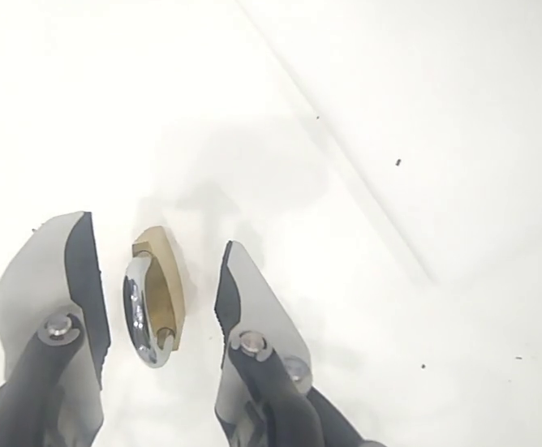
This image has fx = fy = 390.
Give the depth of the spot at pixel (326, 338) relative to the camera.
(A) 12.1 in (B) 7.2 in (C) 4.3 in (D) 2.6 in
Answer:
B
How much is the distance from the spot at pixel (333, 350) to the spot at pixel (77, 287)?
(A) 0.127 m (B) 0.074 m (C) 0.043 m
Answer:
A
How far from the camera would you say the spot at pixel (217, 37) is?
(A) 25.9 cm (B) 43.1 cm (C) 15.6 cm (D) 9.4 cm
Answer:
C
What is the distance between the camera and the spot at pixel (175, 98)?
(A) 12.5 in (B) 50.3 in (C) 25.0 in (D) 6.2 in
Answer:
D
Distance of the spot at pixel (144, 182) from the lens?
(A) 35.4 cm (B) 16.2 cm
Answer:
B
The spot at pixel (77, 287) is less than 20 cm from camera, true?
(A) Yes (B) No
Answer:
A
